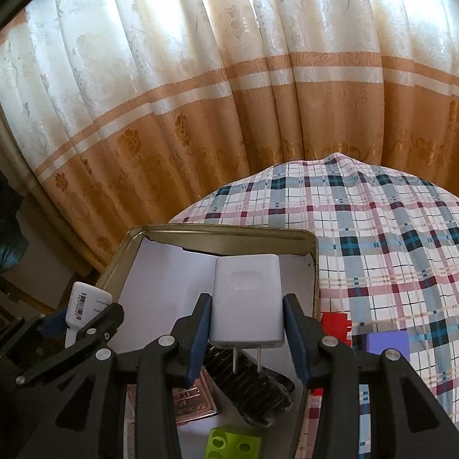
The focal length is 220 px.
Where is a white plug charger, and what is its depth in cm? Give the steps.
Pixel: (247, 298)
Edges: (211, 315), (282, 312)
Apparent size = sqrt((282 - 211)**2 + (315 - 312)**2) = 71 px
Actual size ~ 3.6 cm
Depth = focal length * actual size / apparent size = 220 * 3.6 / 71 = 11.2 cm
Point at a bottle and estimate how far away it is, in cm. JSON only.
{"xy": [83, 305], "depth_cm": 11.9}
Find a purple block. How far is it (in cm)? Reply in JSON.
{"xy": [387, 342], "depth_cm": 12.8}
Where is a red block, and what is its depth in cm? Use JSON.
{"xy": [335, 323], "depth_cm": 14.0}
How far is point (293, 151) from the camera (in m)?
0.46
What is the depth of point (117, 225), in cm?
79.4
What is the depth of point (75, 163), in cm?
56.8
